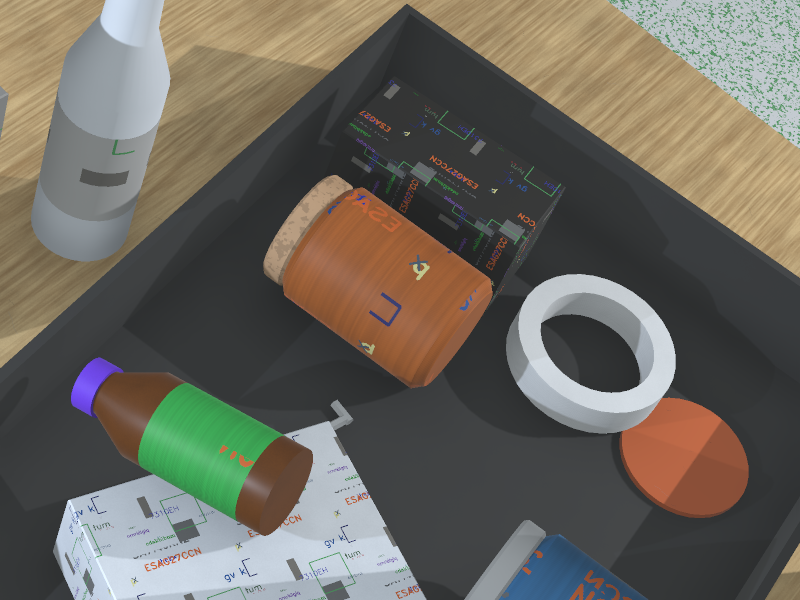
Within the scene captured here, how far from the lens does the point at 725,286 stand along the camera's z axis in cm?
125.2

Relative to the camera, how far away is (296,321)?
3.865 ft

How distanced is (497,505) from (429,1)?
421 millimetres

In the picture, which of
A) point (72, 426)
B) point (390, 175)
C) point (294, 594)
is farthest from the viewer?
point (390, 175)

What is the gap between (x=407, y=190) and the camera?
1183 millimetres

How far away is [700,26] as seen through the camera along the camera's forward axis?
2.818 metres

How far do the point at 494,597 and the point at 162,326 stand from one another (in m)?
0.275

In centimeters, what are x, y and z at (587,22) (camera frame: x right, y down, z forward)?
(13.9, -20.6, 142.3)

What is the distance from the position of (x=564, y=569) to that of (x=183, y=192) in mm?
367

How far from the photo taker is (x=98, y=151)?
1.082 m

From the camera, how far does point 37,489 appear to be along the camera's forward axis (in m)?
1.059

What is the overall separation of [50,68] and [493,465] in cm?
38.9

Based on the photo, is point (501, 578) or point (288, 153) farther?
point (288, 153)

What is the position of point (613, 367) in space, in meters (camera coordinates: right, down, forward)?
(0.137, 0.043, 1.229)

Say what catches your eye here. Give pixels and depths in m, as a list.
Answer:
- jar [377, 280]: 1.121 m
- box [447, 180]: 1.179 m

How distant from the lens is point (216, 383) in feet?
3.721

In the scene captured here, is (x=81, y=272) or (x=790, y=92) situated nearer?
(x=81, y=272)

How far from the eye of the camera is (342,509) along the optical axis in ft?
3.409
